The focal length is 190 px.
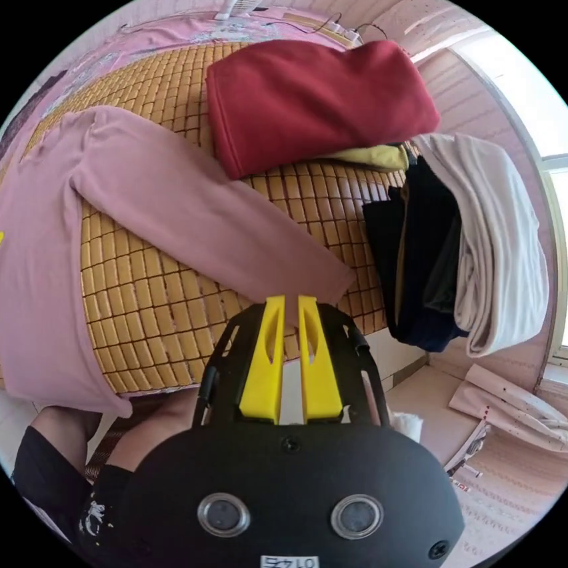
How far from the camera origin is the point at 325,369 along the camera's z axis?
0.227 feet

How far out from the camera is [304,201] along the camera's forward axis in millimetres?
257

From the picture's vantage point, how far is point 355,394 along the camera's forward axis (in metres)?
0.059

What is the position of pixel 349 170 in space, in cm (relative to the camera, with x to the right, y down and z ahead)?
(10.8, -19.4, 27.4)

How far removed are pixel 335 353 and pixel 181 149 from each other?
0.312 m

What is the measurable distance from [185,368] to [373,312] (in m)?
0.303

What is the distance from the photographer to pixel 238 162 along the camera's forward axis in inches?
7.65

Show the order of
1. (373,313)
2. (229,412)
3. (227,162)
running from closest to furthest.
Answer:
(229,412) < (227,162) < (373,313)

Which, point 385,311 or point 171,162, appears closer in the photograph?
point 171,162

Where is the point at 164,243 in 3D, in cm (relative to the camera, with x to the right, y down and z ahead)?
(-15.6, -5.5, 21.4)

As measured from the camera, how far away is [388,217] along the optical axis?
23.9 cm

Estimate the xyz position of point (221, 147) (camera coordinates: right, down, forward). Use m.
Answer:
(-0.073, -0.158, 0.178)

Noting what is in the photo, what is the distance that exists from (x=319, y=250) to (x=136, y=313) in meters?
0.269

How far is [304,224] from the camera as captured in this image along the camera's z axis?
25.9cm

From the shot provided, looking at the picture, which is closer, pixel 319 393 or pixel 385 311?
pixel 319 393

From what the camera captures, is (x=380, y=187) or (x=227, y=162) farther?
(x=380, y=187)

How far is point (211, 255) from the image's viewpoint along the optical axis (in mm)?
233

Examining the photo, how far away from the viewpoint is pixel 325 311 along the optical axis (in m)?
0.099

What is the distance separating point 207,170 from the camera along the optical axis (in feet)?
0.725

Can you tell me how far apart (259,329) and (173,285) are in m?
0.187

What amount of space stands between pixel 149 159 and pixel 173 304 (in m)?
0.214

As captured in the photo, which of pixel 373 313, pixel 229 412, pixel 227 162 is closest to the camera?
pixel 229 412

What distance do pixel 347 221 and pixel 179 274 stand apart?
0.255 m
